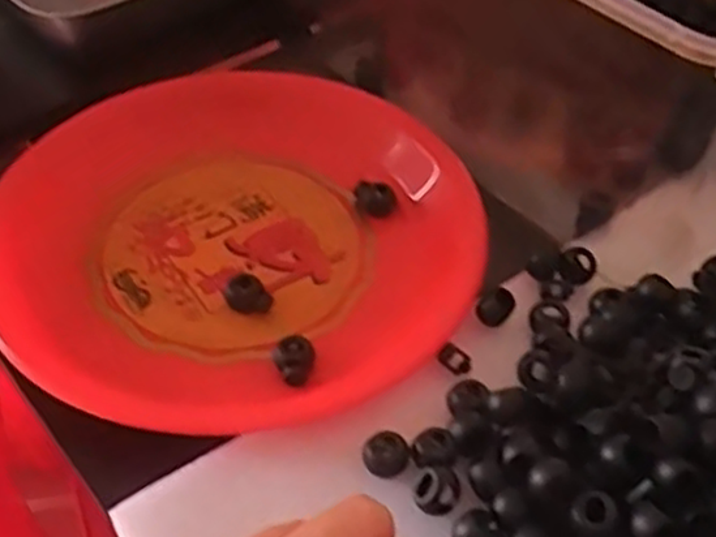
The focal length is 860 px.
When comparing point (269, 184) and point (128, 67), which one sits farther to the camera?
point (128, 67)

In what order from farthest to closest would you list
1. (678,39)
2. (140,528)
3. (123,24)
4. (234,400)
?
(123,24) → (234,400) → (140,528) → (678,39)

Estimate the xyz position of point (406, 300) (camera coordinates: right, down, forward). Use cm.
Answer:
(2.2, 1.5, 39.5)

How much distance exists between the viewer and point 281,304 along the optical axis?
0.396 metres

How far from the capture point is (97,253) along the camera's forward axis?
41.8 centimetres

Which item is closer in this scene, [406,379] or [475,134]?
[406,379]

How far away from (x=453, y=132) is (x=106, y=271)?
20.4 cm

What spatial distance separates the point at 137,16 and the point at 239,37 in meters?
0.088

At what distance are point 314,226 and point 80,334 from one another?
5.06 inches

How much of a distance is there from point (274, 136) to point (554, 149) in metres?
0.153

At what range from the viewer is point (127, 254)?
1.357 feet

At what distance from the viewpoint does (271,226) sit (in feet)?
1.417

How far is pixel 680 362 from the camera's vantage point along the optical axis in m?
0.324

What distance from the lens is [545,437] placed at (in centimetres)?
33.0

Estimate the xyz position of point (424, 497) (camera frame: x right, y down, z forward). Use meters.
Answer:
(0.024, 0.084, 0.313)

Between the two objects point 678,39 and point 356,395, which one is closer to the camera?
point 678,39

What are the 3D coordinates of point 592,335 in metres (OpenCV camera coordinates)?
(0.096, 0.028, 0.351)

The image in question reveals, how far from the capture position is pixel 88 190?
1.435 ft

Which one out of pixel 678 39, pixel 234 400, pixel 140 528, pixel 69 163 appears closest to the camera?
pixel 678 39

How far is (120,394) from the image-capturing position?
0.342 metres

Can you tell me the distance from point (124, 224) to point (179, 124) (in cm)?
6.8

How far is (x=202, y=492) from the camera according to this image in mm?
327

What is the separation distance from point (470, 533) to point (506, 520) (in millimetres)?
15
